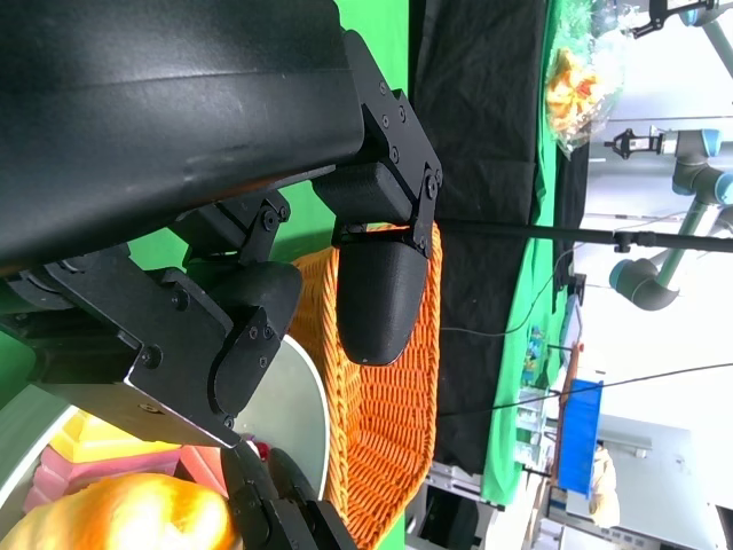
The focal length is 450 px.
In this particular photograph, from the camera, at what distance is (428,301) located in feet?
1.534

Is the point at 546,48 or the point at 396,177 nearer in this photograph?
the point at 396,177

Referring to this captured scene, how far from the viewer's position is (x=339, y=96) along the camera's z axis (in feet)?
0.273

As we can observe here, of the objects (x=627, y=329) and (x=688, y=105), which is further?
(x=627, y=329)

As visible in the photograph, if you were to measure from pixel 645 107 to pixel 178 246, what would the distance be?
5.677ft

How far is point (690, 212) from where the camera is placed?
125.7cm

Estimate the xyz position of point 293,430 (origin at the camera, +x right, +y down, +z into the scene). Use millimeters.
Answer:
(-55, 105, 304)

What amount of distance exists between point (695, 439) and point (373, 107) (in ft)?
5.878

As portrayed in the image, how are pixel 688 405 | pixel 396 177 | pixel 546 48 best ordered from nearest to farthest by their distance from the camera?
pixel 396 177 < pixel 546 48 < pixel 688 405

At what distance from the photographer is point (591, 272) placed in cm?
186.6

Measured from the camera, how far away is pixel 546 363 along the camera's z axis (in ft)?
4.013

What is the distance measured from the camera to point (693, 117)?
147.8 cm

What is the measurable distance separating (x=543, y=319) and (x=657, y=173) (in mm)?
693

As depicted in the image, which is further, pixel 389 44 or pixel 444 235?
pixel 444 235

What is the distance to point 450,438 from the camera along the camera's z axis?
1.086 m

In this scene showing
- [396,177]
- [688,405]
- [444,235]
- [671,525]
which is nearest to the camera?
[396,177]

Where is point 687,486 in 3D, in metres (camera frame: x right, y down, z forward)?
(0.898, 0.606, 1.274)

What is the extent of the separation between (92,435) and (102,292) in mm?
173

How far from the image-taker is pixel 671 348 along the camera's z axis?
6.121ft

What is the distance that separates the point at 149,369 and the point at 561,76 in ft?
2.969

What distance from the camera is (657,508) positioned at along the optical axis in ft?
3.961

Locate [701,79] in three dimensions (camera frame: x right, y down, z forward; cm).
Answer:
(105.1, -63.1, 142.8)

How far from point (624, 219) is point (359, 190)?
1740mm
